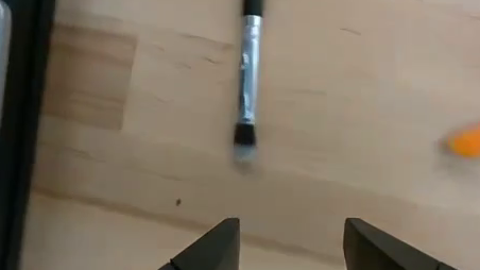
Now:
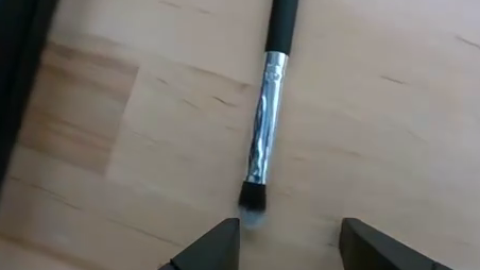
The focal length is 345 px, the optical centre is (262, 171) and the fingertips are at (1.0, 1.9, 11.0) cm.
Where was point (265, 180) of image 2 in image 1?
[253, 121]
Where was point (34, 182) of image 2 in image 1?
[61, 144]
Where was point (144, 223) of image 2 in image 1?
[159, 167]
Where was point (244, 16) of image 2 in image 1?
out of view
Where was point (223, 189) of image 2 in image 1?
[219, 131]
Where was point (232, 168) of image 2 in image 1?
[224, 114]
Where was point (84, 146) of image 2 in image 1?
[98, 108]
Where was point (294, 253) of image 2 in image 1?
[282, 177]
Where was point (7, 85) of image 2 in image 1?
[29, 64]
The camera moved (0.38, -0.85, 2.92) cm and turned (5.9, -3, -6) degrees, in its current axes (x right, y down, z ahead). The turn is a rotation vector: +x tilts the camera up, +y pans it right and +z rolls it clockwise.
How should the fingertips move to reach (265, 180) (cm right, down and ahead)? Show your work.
Match in image 1: (253, 121)
Lens distortion: small
With the camera's turn undone = (253, 121) rotated by (-5.9, 3, 6) degrees = (274, 157)
Disparity in y = 157 - 180 = -23 px
Pixels from centre = 157 - 171 = -14 px
Depth = (focal length * move down - pixels from centre * move ahead) / disparity = (345 * (-0.85) - (-14) * 2.92) / (-23) = (-293.25 - (-40.88)) / (-23) = -252.37 / (-23) = 11.0 cm
Right of the camera = (x - centre x) * depth / focal length = (265 - 262) * 11.0 / 345 = 0.1 cm
Down from the camera = (y - centre y) * depth / focal length = (180 - 171) * 11.0 / 345 = 0.3 cm
From the fingertips = (right, down, depth) - fingertips = (0.1, 0.3, 11.0) - (1.0, 1.9, 11.0) = (-0.9, -1.6, 0.0) cm
Between the fingers? maybe
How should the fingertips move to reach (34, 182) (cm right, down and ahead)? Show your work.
Match in image 1: (61, 144)
Lens distortion: small
With the camera's turn undone = (61, 144) rotated by (-5.9, 3, 6) degrees = (87, 161)
Disparity in x = 87 - 34 = 53 px
Pixels from centre = 87 - 262 = -175 px
Depth = (focal length * move right - pixels from centre * move ahead) / disparity = (345 * 0.38 - (-175) * 2.92) / 53 = (131.1 - (-511)) / 53 = 642.1 / 53 = 12.1 cm
Right of the camera = (x - centre x) * depth / focal length = (34 - 262) * 12.1 / 345 = -8.0 cm
Down from the camera = (y - centre y) * depth / focal length = (182 - 171) * 12.1 / 345 = 0.4 cm
From the fingertips = (right, down, depth) - fingertips = (-8.0, 0.4, 12.1) - (1.0, 1.9, 11.0) = (-9.0, -1.5, 1.1) cm
Between the fingers? no
